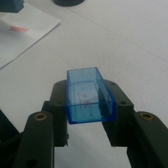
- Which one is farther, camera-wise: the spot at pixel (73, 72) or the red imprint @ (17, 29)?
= red imprint @ (17, 29)
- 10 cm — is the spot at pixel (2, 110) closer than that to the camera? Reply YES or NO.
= NO
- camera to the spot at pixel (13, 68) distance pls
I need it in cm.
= 21.6
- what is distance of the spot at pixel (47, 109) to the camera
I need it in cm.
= 7.7
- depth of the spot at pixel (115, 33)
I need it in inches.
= 9.8
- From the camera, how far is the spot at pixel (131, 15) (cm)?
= 26.8
